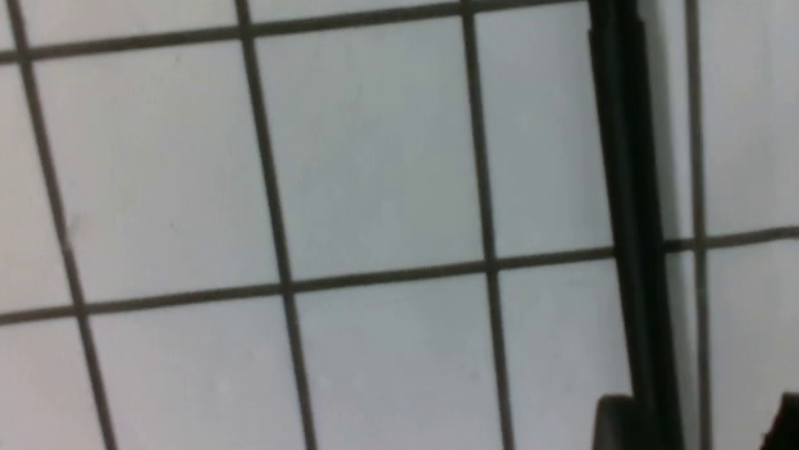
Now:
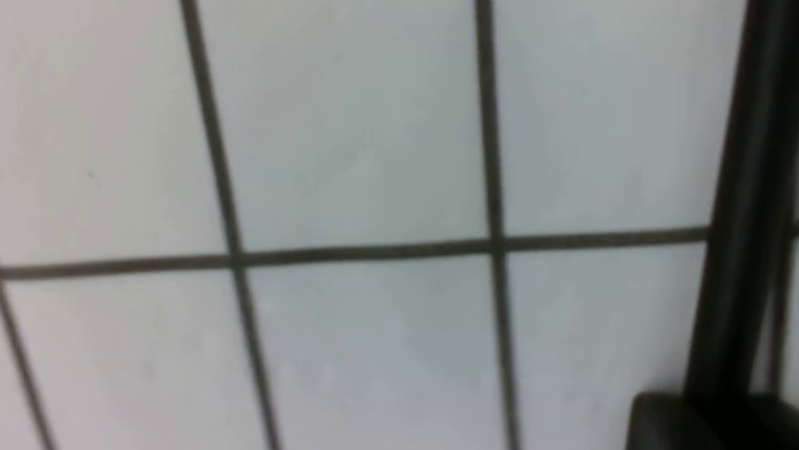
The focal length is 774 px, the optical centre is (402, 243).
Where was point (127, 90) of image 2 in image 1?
[158, 170]
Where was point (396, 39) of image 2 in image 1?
[373, 132]
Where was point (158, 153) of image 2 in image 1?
[180, 220]
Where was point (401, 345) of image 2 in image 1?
[373, 373]
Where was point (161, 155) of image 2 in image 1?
[183, 222]
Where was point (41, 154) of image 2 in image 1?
[79, 222]
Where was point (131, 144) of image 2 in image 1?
[158, 213]
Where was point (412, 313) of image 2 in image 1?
[383, 345]
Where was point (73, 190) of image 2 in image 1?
[104, 251]
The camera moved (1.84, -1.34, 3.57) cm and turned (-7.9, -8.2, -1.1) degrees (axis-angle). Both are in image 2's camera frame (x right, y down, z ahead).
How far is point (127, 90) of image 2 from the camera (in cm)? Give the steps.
Same point in image 1: (158, 170)
Lens distortion: small
With the camera's turn undone = (158, 170) rotated by (7.9, 8.2, 1.1) degrees = (274, 61)
Disparity in x = 274 - 127 = 147 px
Pixels from centre = 274 - 402 = -128 px
Depth = (focal length * move right - pixels from centre * move ahead) / disparity = (774 * 1.84 - (-128) * 3.57) / 147 = (1424.16 - (-456.96)) / 147 = 1881.12 / 147 = 12.8 cm
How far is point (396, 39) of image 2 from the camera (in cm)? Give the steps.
Same point in image 1: (373, 132)
Lens distortion: small
With the camera's turn undone = (373, 132) rotated by (7.9, 8.2, 1.1) degrees = (488, 20)
Disparity in x = 488 - 396 = 92 px
Pixels from centre = 488 - 402 = 86 px
Depth = (focal length * move right - pixels from centre * move ahead) / disparity = (774 * 1.84 - 86 * 3.57) / 92 = (1424.16 - 307.02) / 92 = 1117.14 / 92 = 12.1 cm
